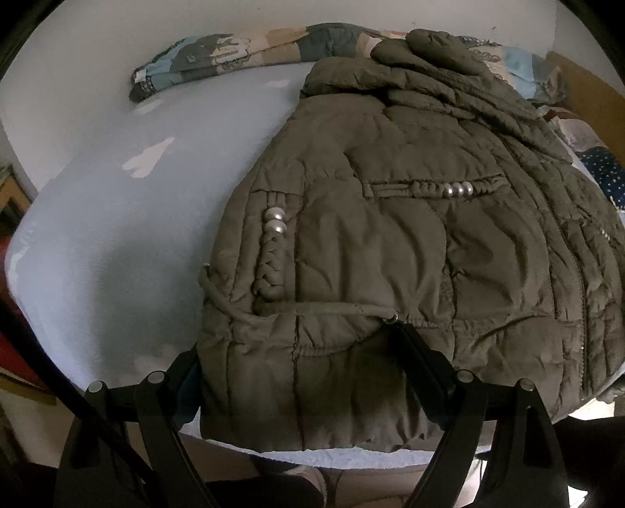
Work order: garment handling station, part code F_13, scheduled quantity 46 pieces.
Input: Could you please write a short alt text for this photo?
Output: A gripper reaches toward a quilted garment laid out on a bed.
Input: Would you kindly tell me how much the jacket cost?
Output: I can't tell from the photo.
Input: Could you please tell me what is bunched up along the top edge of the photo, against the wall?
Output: Patterned, multicoloured fabric
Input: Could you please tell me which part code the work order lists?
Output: The work order lists part code F_13.
Input: Pixel (452, 104) and the olive quilted jacket @ (371, 242): which of them is farther from the lens?
Output: Pixel (452, 104)
